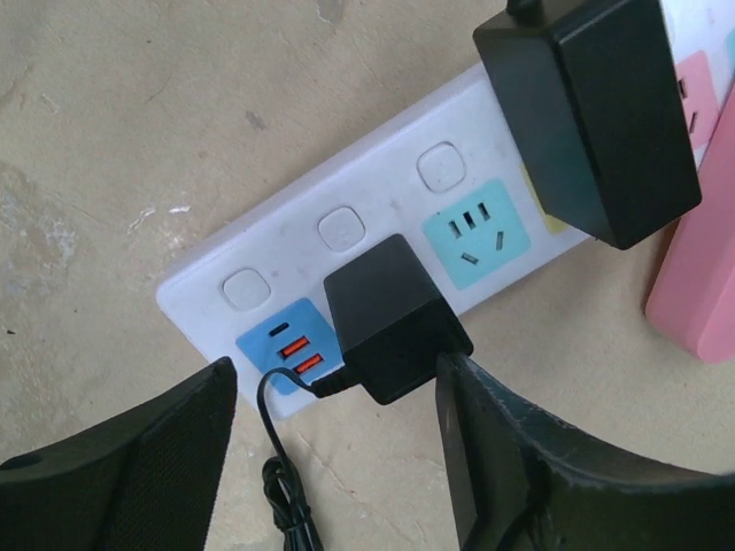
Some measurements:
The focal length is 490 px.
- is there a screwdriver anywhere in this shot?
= No, there's no screwdriver in view.
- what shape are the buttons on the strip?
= They're squares with rounded corners.
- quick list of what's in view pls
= power strip, two black adapters, cable, pink object, gripper fingers
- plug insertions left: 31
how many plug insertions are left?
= 31 insertions
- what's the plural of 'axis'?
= axes
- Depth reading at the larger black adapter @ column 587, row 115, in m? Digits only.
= 0.132
